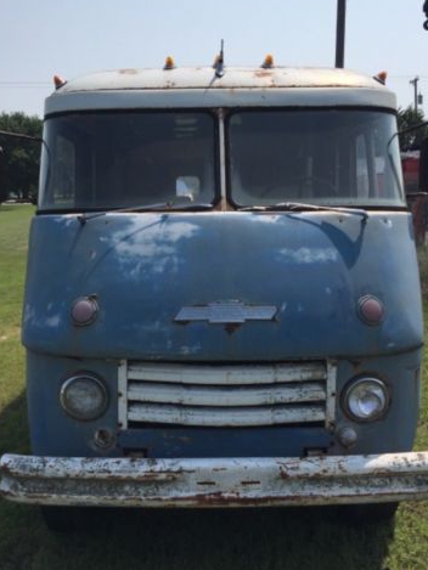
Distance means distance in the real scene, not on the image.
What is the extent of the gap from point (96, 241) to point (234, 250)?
2.28ft

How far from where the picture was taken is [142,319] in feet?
10.2

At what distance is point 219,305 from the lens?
3117 millimetres

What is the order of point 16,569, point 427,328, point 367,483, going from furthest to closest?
point 427,328 > point 16,569 > point 367,483

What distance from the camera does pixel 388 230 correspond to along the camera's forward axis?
3.46 metres

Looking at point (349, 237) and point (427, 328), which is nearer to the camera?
point (349, 237)

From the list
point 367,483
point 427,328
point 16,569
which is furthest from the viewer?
point 427,328

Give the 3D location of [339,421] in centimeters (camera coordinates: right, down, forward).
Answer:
(59, 64, 317)

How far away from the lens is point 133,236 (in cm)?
336

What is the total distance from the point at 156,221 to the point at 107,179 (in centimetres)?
57

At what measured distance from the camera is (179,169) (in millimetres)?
3776

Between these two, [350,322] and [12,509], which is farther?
[12,509]

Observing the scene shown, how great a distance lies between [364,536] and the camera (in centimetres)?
377

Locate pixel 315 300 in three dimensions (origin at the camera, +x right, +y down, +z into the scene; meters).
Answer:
(0.47, 0.07, 3.14)

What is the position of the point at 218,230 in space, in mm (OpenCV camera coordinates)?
(21, -272, 3351)

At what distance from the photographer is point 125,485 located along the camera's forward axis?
2.93 metres

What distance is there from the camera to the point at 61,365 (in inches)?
125

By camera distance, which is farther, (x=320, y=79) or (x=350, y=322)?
(x=320, y=79)

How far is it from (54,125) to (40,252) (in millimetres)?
872

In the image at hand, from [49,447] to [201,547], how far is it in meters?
1.04

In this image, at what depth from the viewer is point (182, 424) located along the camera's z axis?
10.2 feet

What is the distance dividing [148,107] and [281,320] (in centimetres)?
152

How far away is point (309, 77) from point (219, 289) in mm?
1543
